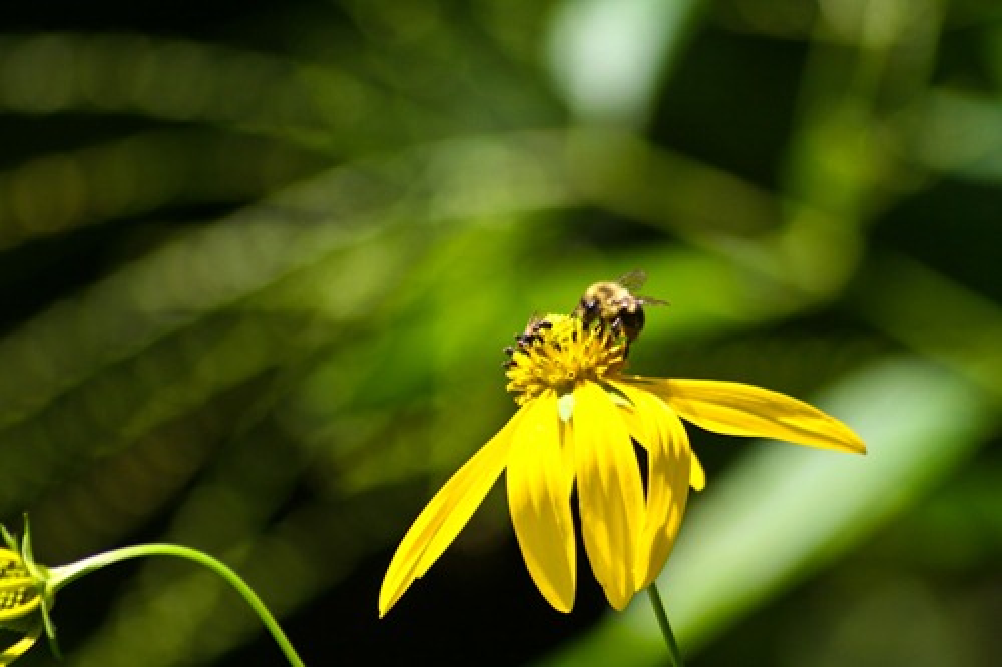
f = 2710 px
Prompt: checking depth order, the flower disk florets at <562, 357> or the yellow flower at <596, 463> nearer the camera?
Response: The yellow flower

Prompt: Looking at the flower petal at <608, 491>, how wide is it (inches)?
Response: 0.3 inches

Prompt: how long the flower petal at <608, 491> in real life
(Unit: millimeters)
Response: 27 millimeters

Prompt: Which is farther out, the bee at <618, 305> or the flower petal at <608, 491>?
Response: The bee

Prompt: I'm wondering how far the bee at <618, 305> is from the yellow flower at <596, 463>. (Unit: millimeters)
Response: 71 millimeters

